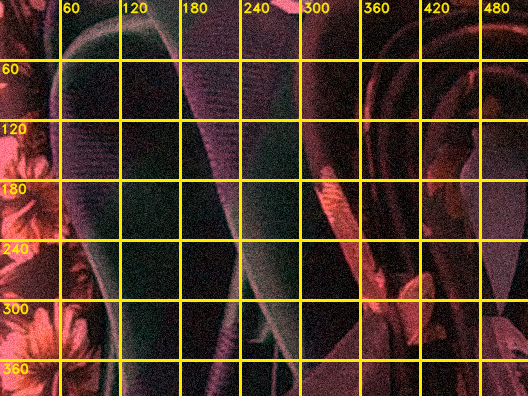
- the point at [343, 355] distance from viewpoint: 12 centimeters.
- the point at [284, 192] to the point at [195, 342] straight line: 4 centimeters.
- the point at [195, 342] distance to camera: 18 centimeters.
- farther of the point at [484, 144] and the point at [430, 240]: The point at [484, 144].
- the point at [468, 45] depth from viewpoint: 16 centimeters.
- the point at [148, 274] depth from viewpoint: 18 centimeters.
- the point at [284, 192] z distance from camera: 16 centimeters.
